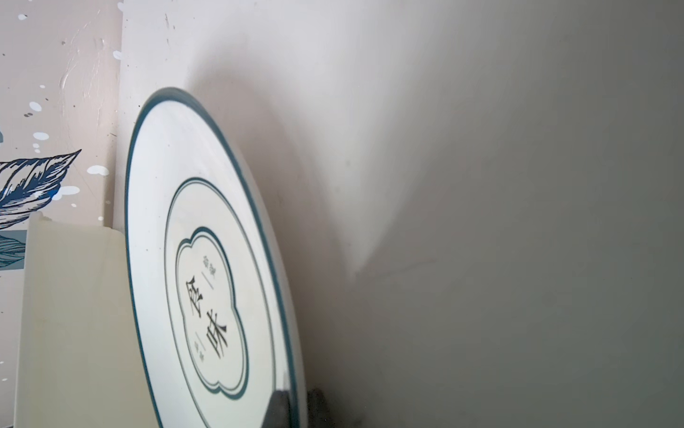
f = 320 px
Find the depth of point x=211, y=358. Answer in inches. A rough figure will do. Approximately 6 inches.
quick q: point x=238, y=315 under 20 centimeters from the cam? Yep.
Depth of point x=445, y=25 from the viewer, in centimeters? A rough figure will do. Approximately 7 centimeters.
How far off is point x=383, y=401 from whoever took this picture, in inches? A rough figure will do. Approximately 3 inches.
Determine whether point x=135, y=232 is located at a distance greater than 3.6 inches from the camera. Yep.
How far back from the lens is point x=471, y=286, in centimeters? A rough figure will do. Approximately 6 centimeters.
